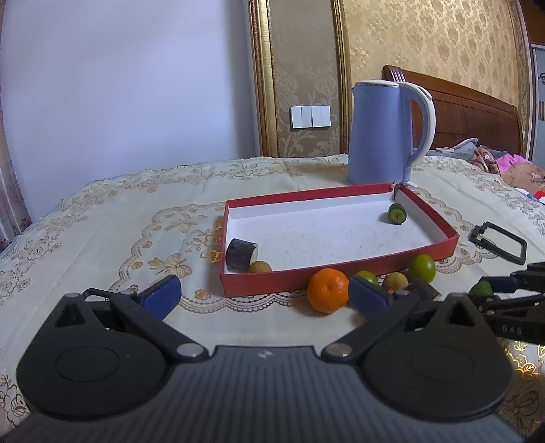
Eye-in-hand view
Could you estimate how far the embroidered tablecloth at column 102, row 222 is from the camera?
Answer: approx. 459 mm
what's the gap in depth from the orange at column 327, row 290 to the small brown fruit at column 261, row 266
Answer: approx. 47 mm
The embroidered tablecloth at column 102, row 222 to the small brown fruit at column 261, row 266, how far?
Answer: approx. 388 mm
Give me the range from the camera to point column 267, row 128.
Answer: approx. 939 mm
